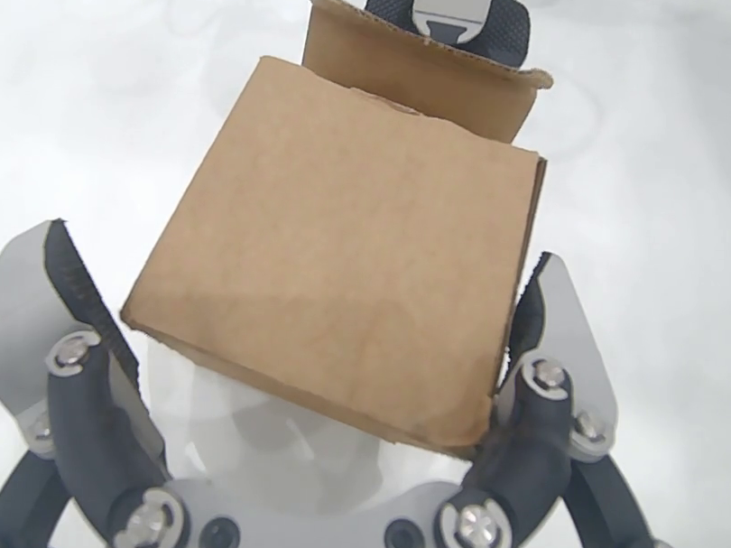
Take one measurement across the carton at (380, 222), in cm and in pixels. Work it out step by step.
True size ≈ 8.4 cm
Endpoints: (206, 153), (518, 277)
Size in pixels = √((518 − 206)² + (277 − 153)²) = 336 px
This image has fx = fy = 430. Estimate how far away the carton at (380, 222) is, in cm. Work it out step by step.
Distance from the camera = focal length × true size ÷ size in pixels = 430 × 8.4 ÷ 336 = 10.8 cm
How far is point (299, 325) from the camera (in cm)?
9.2
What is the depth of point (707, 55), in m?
0.249
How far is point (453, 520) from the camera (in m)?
0.055
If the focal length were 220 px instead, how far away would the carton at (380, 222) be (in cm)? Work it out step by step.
Distance from the camera = focal length × true size ÷ size in pixels = 220 × 8.4 ÷ 336 = 5.5 cm
